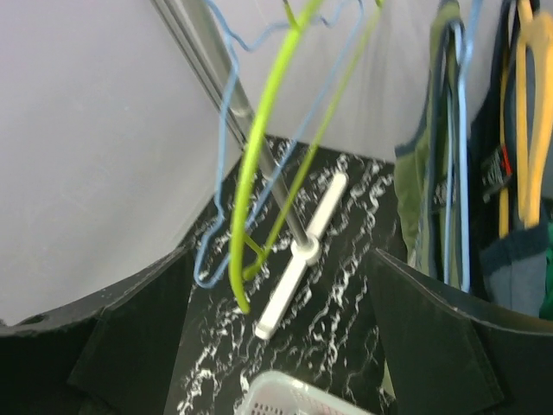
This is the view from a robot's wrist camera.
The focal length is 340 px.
[INFO] distance from the surface at x=30, y=192 to the surface at x=26, y=165: 47mm
[INFO] distance from the surface at x=313, y=53 to the surface at x=235, y=258: 450mm
[INFO] distance from the surface at x=509, y=147 to the surface at x=130, y=290: 286mm
[INFO] the surface at x=313, y=53 compared to the surface at x=509, y=147, nearer: The surface at x=509, y=147
[INFO] camera-to-surface at x=26, y=165 distance: 553mm
[INFO] farther-by the surface at x=30, y=192 vs the surface at x=235, y=258: 304mm
[INFO] the surface at x=442, y=134 or the surface at x=130, y=290 farther away: The surface at x=442, y=134
